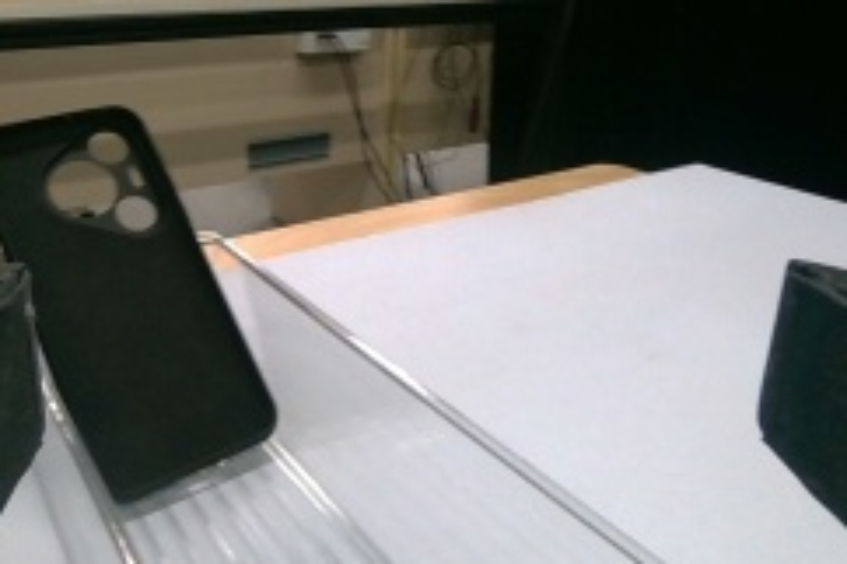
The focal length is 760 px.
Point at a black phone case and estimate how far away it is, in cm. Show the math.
Pixel: (169, 401)
Edges: (38, 121), (199, 467)
Span in pixels = √((199 − 38)² + (467 − 121)²) = 382 px
True span ≈ 16.5 cm
Depth = focal length × true span / span in pixels = 760 × 16.5 / 382 = 32.8 cm
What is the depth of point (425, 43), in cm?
184.2
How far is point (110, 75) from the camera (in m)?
1.470
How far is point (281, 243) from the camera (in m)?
0.592
